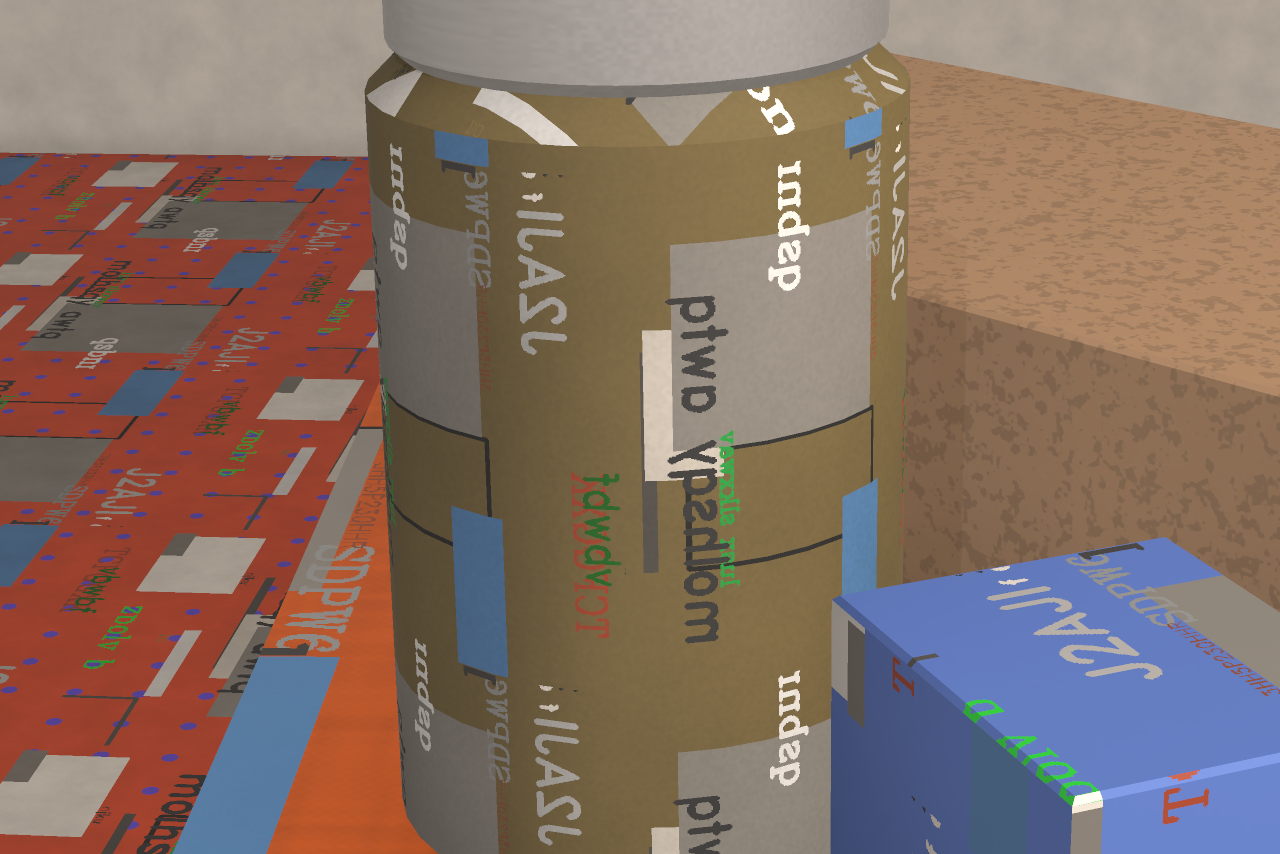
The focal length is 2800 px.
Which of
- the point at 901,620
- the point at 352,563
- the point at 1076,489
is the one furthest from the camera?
the point at 352,563

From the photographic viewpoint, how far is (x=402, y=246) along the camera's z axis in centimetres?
36.7

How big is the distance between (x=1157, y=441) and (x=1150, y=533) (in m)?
0.015

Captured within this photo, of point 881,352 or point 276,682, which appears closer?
point 881,352

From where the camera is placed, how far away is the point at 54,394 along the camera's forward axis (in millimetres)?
2617

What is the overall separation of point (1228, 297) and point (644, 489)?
0.131 metres

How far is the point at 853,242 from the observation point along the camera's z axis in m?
0.362

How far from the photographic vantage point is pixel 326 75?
3.395 m

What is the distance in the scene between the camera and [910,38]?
10.826 feet

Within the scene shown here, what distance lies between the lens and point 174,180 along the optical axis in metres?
3.336

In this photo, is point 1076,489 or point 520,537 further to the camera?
point 1076,489

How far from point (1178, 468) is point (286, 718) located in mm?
147

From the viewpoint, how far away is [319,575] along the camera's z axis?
0.507 meters

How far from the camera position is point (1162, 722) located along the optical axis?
13.16 inches

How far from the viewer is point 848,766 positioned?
1.230 feet

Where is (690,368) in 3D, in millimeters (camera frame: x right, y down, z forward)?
(6, -7, 355)

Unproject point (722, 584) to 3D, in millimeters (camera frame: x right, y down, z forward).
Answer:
(11, 21, 366)

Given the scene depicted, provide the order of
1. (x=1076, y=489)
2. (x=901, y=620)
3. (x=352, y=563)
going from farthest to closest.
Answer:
(x=352, y=563)
(x=1076, y=489)
(x=901, y=620)

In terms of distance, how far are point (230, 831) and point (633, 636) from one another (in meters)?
0.084

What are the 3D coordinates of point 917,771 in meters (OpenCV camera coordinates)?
(0.035, 0.044, 0.354)

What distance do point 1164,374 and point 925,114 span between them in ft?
0.515

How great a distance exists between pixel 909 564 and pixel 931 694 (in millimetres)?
123
